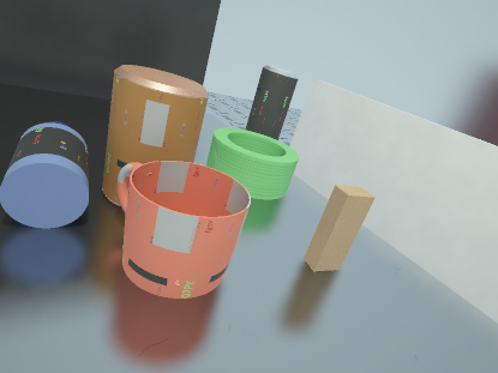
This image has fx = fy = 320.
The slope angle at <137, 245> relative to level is 87 deg.
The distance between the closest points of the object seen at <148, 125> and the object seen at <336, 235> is 121 mm.
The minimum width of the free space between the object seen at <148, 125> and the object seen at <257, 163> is 55 mm.
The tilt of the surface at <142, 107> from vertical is 0 deg.
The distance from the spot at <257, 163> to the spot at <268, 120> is 131 mm.
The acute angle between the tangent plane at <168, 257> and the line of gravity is 2 deg.
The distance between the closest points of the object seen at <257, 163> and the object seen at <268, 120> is 21 mm.
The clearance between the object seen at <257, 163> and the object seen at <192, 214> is 107 mm.
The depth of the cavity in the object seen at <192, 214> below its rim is 59 mm.
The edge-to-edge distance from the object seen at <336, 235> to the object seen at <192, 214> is 74 mm.
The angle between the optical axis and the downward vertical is 67 deg.
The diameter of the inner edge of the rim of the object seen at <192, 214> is 75 mm.
